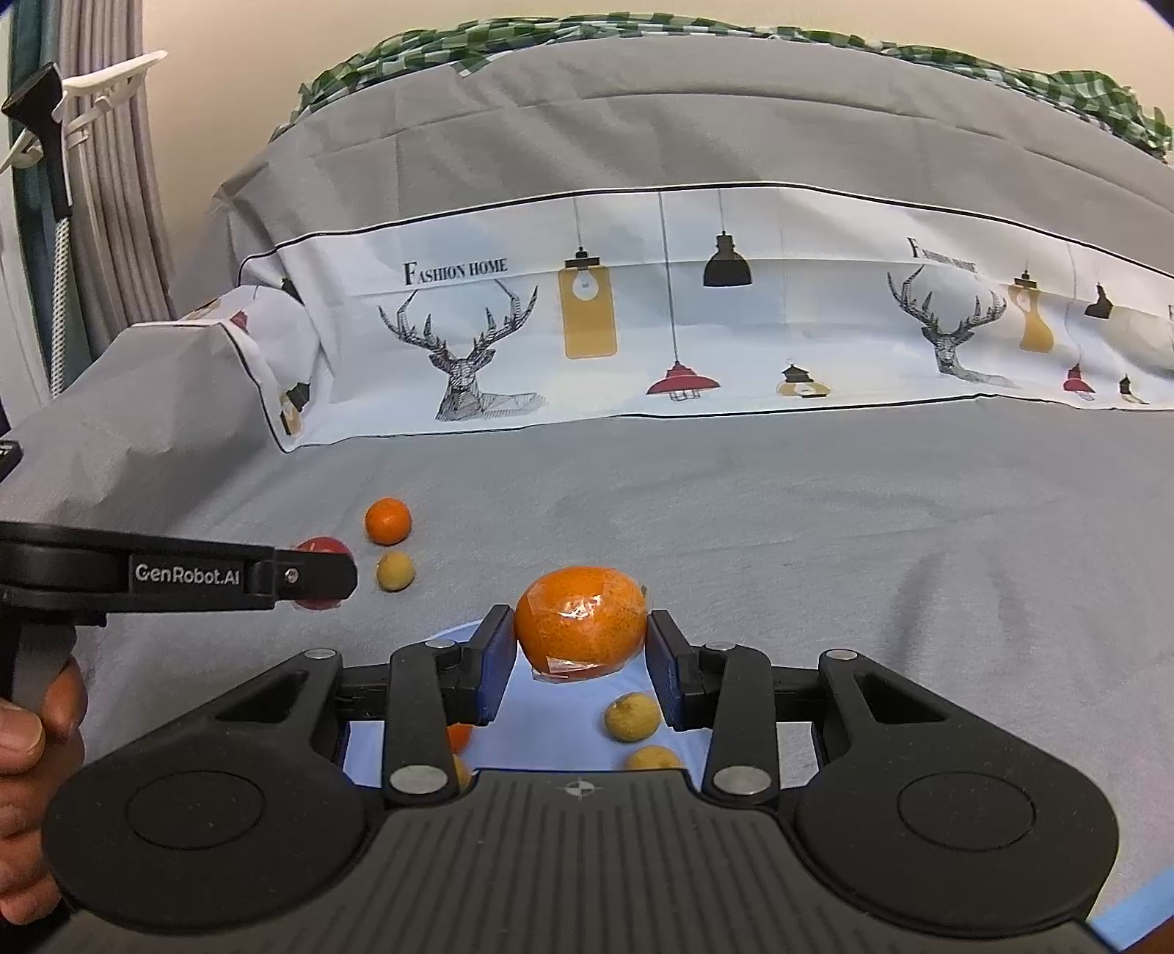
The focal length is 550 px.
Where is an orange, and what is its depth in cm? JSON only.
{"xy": [580, 624], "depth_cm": 13.5}
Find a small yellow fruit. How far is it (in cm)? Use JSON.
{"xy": [633, 717], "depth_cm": 24.9}
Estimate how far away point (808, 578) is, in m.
0.34
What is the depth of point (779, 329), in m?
0.60
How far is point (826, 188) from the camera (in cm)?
52.7
